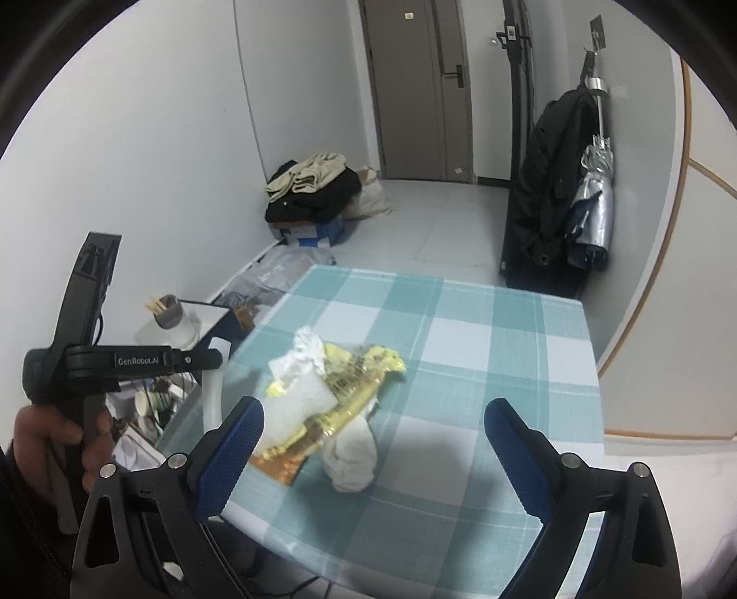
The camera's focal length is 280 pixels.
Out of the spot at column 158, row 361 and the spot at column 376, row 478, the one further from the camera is the spot at column 376, row 478.
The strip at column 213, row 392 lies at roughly 8.4 inches from the camera.
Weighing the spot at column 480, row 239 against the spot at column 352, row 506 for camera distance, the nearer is the spot at column 352, row 506.
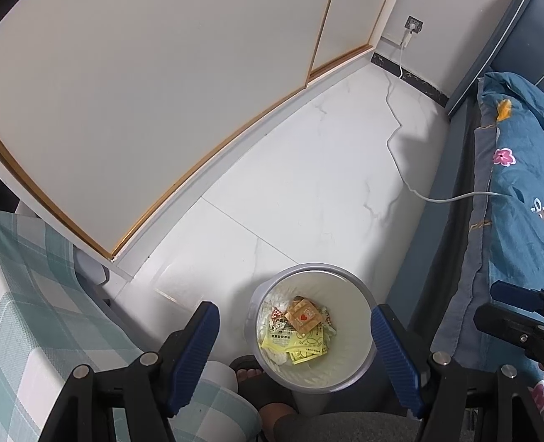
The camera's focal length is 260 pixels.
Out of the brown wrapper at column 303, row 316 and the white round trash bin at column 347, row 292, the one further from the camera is the brown wrapper.
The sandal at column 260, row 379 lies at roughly 16.8 inches from the camera.
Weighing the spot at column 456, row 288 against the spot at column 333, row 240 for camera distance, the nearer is the spot at column 456, row 288.
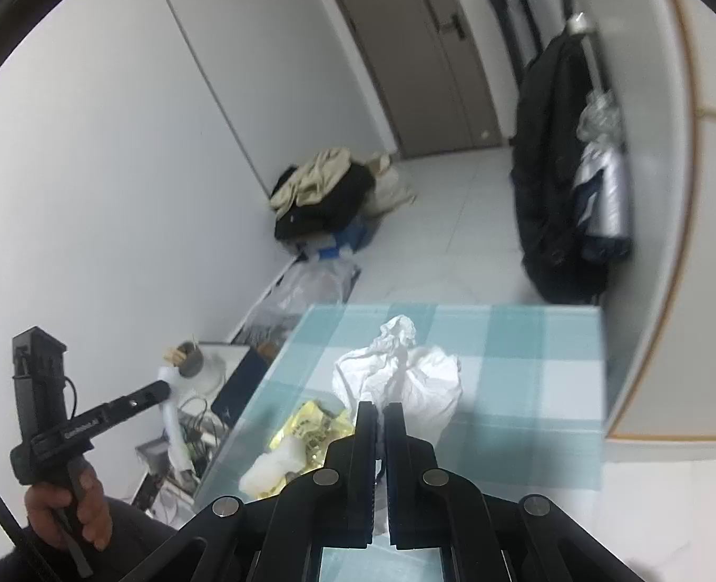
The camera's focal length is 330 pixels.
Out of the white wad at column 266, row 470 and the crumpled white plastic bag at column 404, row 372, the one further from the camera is the white wad.
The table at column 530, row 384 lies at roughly 11.1 inches from the camera.
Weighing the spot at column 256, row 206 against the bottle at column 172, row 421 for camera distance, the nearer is the bottle at column 172, row 421.
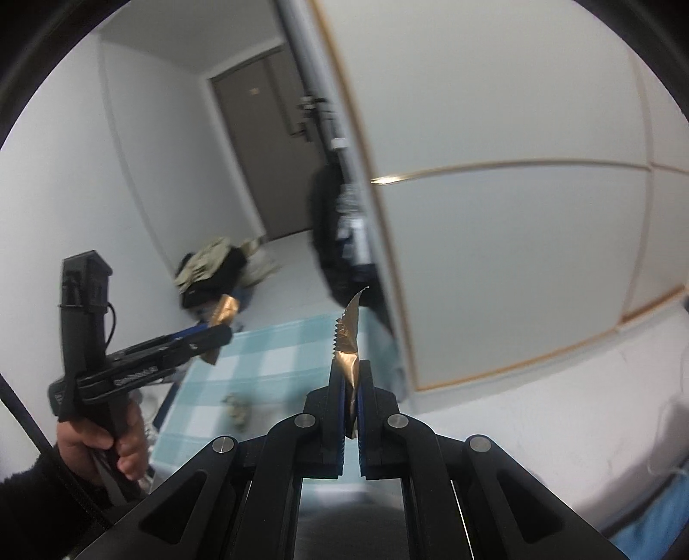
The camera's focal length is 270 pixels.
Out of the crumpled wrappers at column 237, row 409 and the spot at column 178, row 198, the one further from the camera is the spot at column 178, row 198.
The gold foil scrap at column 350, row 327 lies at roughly 4.5 inches from the camera.
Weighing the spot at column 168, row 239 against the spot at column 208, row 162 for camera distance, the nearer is the spot at column 168, row 239.
